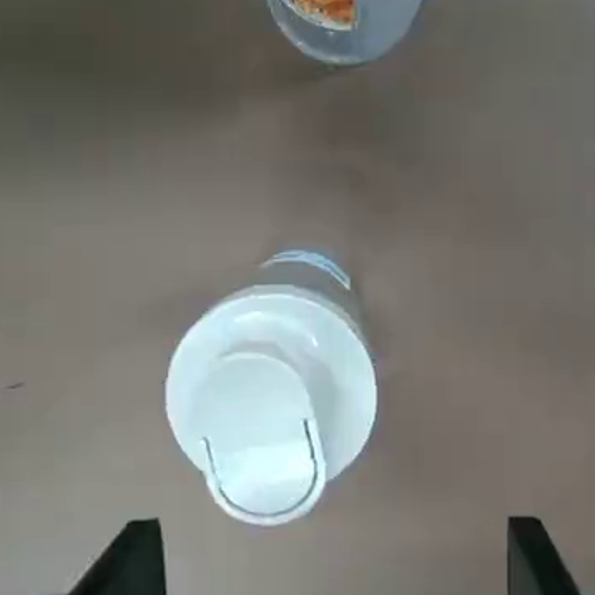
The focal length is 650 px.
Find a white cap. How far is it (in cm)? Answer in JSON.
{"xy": [271, 386], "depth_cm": 14.9}
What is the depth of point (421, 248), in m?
0.405
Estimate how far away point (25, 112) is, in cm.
37.9
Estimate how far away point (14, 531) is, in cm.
41.3
